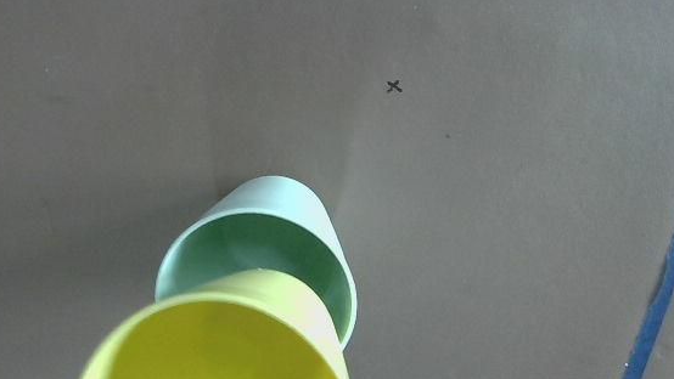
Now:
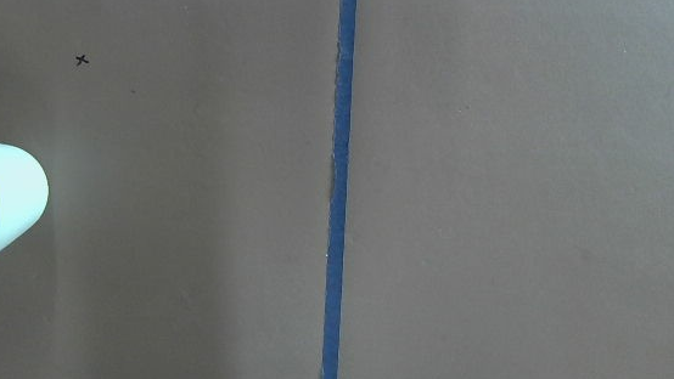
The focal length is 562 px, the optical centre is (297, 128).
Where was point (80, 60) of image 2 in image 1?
[392, 86]
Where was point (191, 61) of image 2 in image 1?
[527, 113]
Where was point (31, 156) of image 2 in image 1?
[310, 189]
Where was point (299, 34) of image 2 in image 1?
[668, 105]
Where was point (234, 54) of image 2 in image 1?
[581, 113]
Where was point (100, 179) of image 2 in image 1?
[385, 230]
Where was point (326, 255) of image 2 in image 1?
[626, 364]
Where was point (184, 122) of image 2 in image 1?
[500, 183]
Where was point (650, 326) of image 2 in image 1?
out of view
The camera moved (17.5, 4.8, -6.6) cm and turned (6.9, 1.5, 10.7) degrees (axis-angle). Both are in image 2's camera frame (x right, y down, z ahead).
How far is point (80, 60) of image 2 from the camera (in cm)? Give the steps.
Match in image 1: (392, 86)
Lens distortion: small
Corrected for the turn = (392, 86) rotated by (-6.9, -1.5, -10.7) degrees = (374, 138)
Shift in x = 374 - 80 = 294 px
Pixels from centre = 374 - 297 = 77 px
Depth = (focal length * move right - pixels from centre * move ahead) / shift = (562 * 17.5 - 77 * (-6.6)) / 294 = (9835 - (-508.2)) / 294 = 10343.2 / 294 = 35.2 cm
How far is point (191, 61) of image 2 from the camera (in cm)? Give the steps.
Match in image 1: (527, 113)
Lens distortion: small
Corrected for the turn = (527, 113) rotated by (-6.9, -1.5, -10.7) degrees = (510, 139)
Shift in x = 510 - 191 = 319 px
Pixels from centre = 510 - 297 = 213 px
Depth = (focal length * move right - pixels from centre * move ahead) / shift = (562 * 17.5 - 213 * (-6.6)) / 319 = (9835 - (-1405.8)) / 319 = 11240.8 / 319 = 35.2 cm
